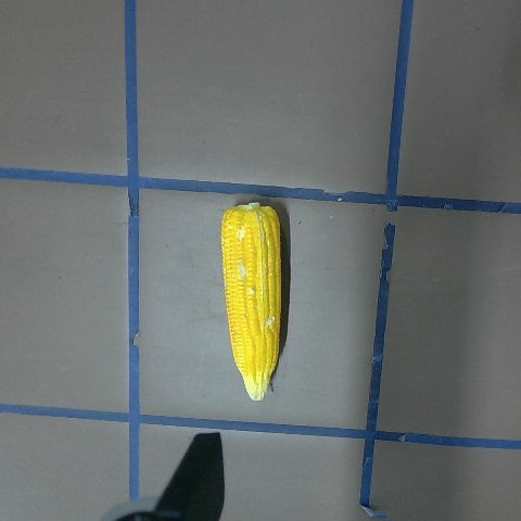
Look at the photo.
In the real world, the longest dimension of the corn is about 18.2 cm.
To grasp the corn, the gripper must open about 4.7 cm.
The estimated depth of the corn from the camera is 42.5 cm.
